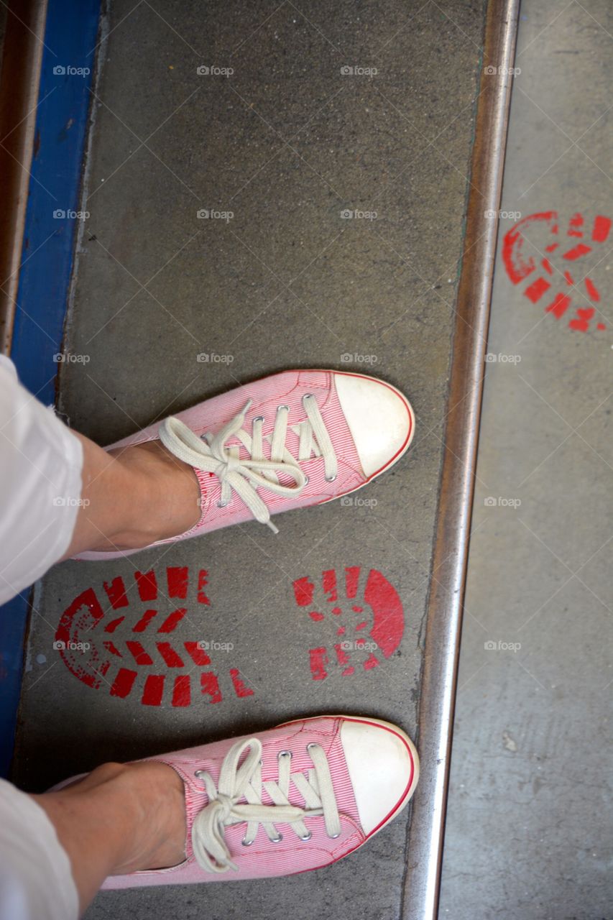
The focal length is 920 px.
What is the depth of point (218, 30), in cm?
68.7
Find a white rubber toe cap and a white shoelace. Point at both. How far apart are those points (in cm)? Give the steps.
White rubber toe cap: at (379, 769), depth ≈ 64.3 cm
White shoelace: at (256, 465), depth ≈ 62.8 cm
Difference in the image plane ≈ 22.9 cm
Depth difference = 64.3 - 62.8 = 1.5 cm
Distance = √(difference in the image plane² + depth difference²) = √(22.9² + 1.5²) = 22.9 cm
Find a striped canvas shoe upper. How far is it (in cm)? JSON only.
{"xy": [284, 445], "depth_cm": 64.2}
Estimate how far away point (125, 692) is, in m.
0.683
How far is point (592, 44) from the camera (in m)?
0.667
